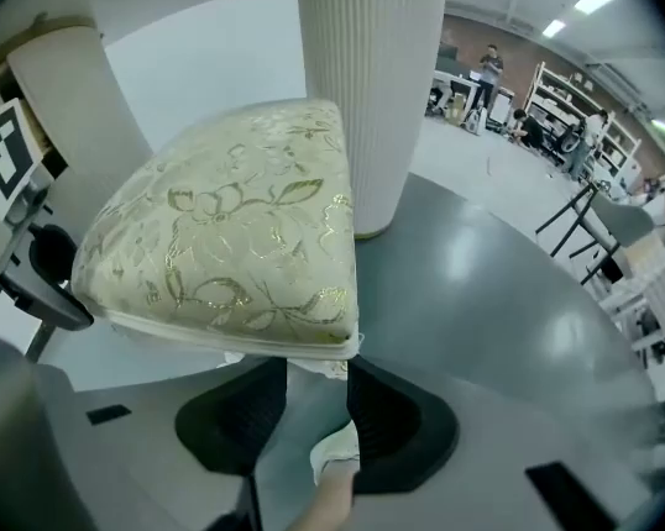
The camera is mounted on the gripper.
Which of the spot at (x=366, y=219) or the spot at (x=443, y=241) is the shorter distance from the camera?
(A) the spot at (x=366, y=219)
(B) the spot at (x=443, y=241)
A
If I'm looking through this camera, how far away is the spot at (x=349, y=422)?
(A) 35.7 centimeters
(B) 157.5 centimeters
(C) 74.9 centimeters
A
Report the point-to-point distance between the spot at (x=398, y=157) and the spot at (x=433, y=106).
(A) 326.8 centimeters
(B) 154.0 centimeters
A
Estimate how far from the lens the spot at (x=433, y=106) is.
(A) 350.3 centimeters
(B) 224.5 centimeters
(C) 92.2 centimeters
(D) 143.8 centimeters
B
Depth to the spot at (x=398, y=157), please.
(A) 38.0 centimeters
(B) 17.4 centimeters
A
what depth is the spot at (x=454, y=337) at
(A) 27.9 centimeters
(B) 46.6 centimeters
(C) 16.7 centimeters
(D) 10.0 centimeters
B
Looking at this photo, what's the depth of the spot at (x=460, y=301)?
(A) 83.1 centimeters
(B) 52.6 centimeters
B
